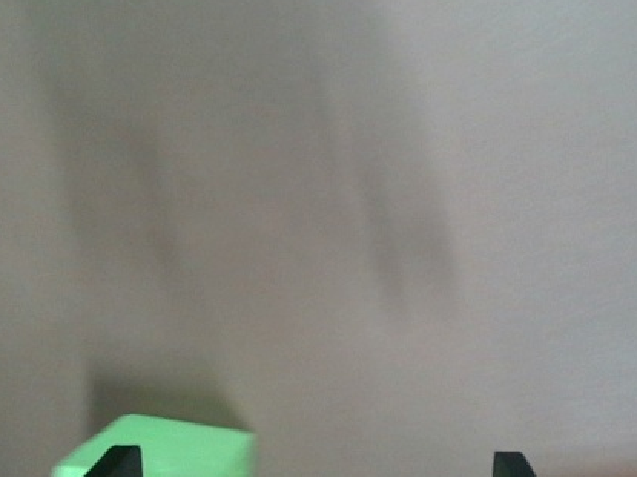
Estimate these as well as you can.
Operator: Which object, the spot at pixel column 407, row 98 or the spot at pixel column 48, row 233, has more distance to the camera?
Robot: spot at pixel column 48, row 233
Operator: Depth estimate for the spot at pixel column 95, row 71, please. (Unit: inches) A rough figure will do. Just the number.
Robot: 11
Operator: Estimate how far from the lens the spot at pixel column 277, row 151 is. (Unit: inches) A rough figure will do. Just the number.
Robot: 10
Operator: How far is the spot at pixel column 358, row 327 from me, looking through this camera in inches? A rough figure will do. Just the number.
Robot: 10
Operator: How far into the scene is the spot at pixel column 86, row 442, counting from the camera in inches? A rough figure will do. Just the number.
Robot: 11
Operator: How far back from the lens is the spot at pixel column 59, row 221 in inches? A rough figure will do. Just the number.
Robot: 11
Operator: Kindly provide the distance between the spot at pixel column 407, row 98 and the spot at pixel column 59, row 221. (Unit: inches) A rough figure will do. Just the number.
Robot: 7
